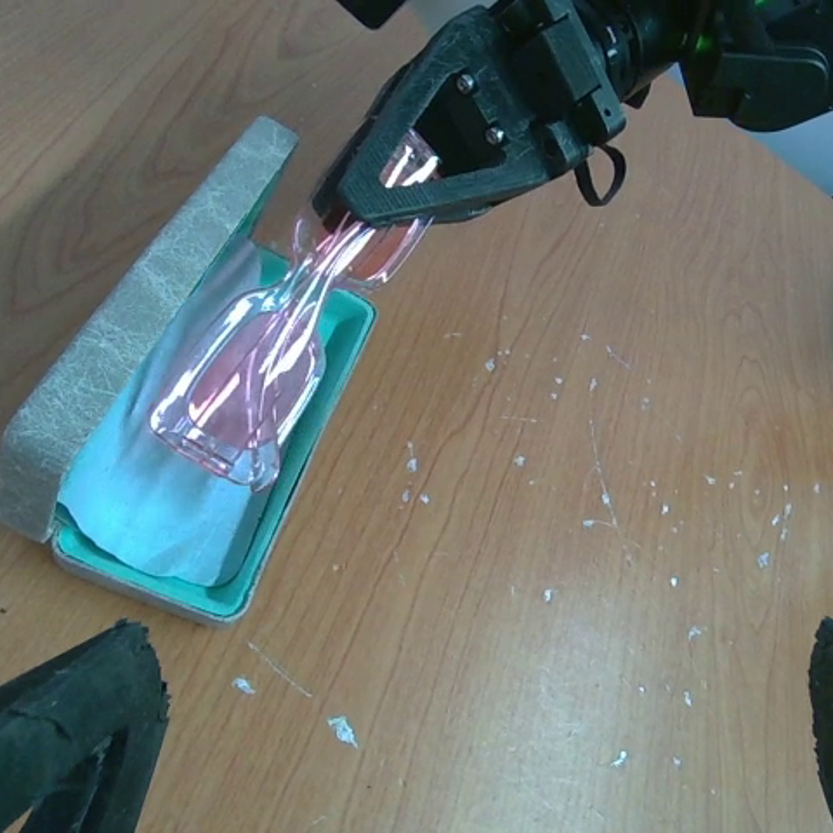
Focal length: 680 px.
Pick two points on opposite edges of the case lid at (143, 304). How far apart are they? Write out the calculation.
Real size ≈ 16.1 cm
Edges: (2, 521), (264, 119)
Size in pixels = √((264 - 2)² + (521 - 119)²) = 480 px
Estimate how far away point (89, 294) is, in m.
0.28
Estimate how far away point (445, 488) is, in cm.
31.1
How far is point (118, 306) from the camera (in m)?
0.19
